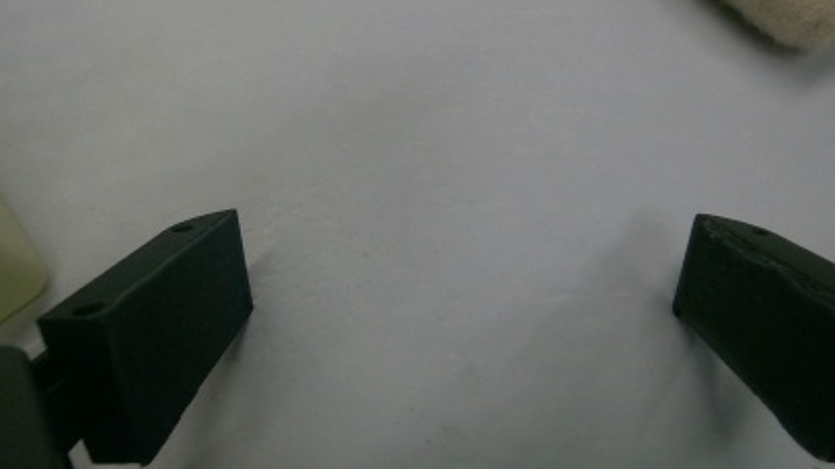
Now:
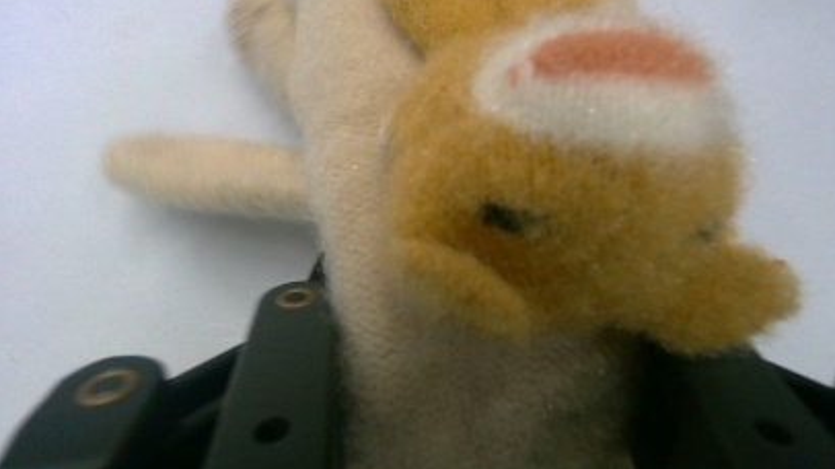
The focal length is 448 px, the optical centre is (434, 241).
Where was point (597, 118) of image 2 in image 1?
out of view
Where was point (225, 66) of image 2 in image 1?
out of view
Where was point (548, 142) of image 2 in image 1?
out of view
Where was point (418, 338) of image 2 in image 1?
out of view
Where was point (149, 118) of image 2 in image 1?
out of view
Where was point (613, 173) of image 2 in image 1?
out of view
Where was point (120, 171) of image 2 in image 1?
out of view
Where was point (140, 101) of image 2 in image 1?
out of view
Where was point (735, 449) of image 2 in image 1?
on the gripper
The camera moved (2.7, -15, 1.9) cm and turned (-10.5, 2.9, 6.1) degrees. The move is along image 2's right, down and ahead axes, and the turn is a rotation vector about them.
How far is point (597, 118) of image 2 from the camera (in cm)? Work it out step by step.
Same point in image 1: out of view, so can't triangulate
Depth ≈ 5.6 cm
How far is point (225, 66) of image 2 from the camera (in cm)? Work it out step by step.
Same point in image 1: out of view, so can't triangulate
Depth ≈ 12.6 cm
